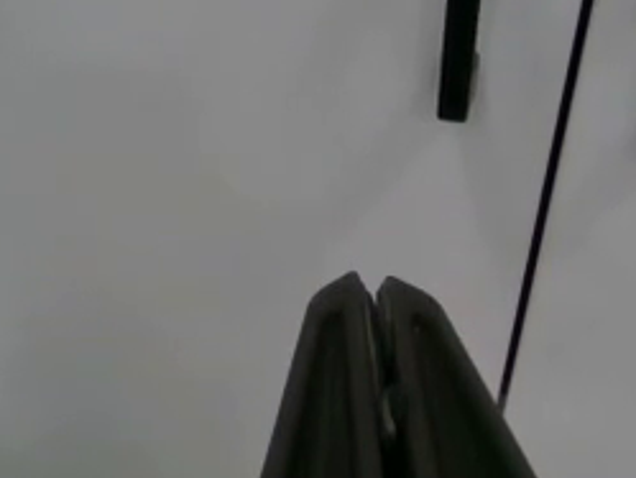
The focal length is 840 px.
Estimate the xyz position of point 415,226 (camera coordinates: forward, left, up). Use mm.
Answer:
(355, -41, 5)

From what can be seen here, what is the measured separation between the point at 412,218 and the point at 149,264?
5.42 inches

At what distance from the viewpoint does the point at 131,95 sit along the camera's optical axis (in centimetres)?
35.6

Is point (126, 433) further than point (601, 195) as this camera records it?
Yes

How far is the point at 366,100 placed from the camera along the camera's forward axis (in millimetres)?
331

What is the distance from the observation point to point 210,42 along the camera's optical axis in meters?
0.333

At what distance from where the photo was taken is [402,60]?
317mm

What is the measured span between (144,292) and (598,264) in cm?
22.2

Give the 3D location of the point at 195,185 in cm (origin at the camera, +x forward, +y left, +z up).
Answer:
(37.7, 5.5, 2.3)

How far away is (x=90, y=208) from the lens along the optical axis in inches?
15.66

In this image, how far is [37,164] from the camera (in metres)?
0.388

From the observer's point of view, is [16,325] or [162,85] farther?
[16,325]

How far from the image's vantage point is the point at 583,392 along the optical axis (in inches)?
14.63

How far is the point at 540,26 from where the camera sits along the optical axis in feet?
0.940

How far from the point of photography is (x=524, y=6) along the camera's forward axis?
284 mm

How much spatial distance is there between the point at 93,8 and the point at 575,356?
247 mm

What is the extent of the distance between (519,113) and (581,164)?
0.030 metres

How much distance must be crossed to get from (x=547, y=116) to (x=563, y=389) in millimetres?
136

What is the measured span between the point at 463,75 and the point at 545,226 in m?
0.078

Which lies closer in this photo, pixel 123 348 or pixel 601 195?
pixel 601 195

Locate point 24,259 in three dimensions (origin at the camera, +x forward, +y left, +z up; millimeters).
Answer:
(429, 151, -11)
